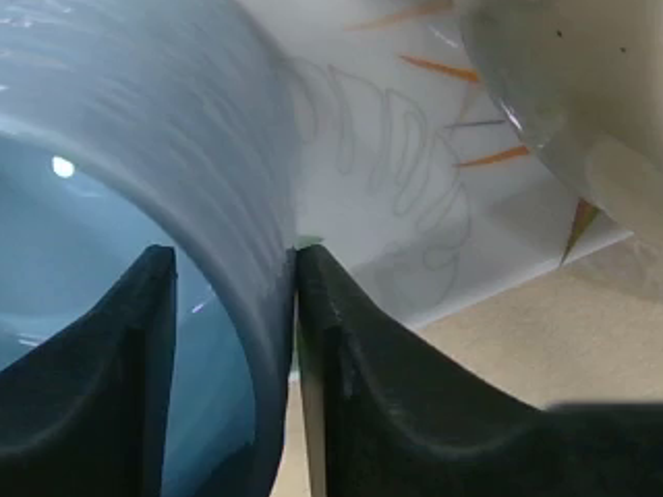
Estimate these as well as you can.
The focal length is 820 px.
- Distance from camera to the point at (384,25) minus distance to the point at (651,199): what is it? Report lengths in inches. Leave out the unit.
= 2.6
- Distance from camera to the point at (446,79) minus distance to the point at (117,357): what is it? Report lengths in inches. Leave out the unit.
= 3.3
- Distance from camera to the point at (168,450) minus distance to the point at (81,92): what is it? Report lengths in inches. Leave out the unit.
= 1.8
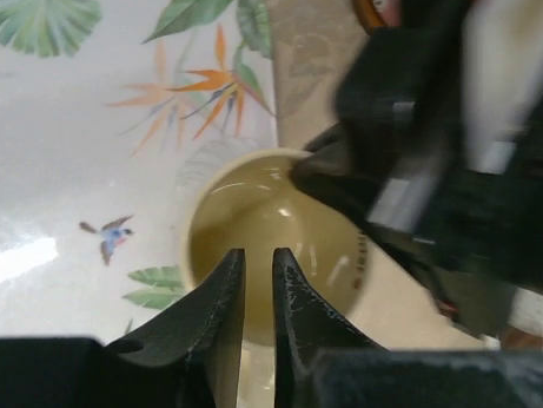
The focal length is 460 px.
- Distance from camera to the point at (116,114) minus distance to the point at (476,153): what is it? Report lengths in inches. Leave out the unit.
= 7.8
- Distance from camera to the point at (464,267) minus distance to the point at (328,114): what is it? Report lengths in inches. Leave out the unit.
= -9.5
